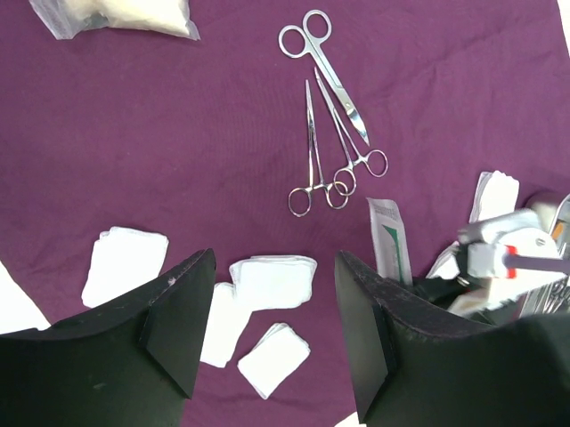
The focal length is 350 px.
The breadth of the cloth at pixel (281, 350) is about 6.7 cm.
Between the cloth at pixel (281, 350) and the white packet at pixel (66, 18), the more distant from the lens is the cloth.
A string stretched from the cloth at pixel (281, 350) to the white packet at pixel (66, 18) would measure 33.7 cm.
